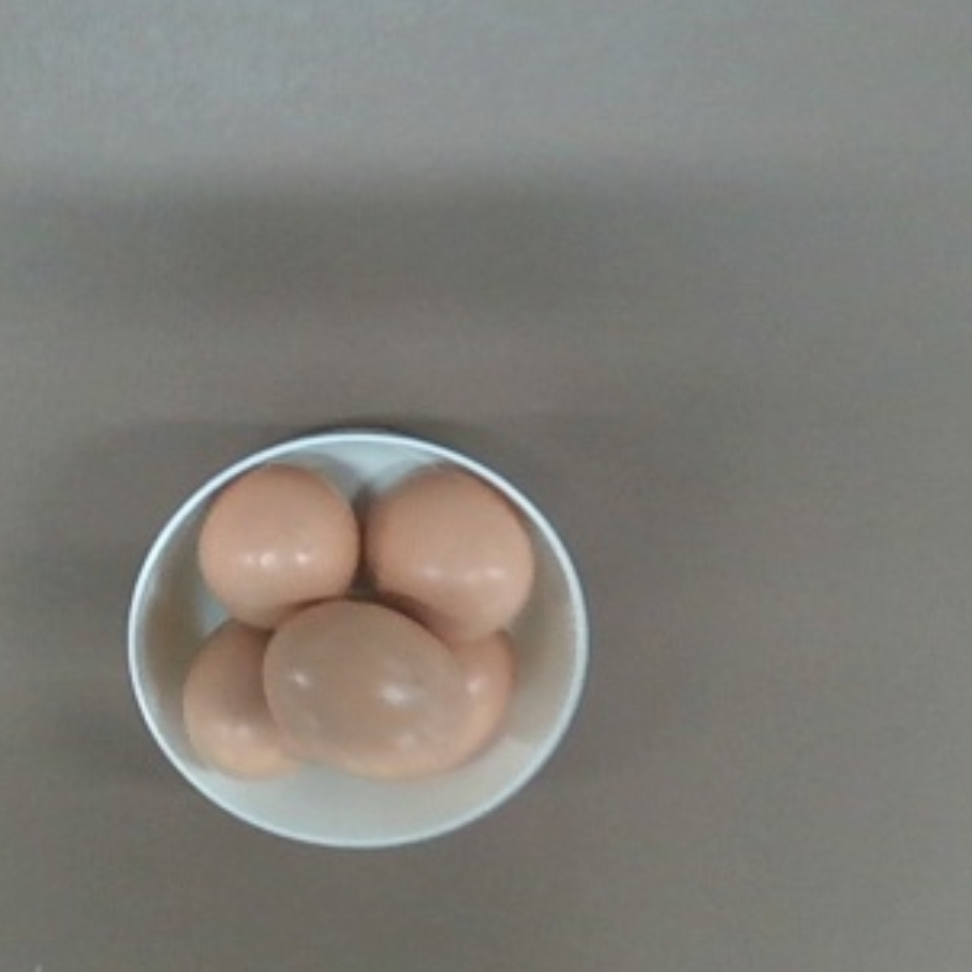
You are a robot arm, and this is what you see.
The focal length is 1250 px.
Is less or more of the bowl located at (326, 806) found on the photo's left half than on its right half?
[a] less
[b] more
[b]
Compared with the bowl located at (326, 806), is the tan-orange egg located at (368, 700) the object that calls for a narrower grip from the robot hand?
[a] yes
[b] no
[a]
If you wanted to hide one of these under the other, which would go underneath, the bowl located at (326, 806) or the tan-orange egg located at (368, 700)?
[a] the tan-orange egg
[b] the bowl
[a]
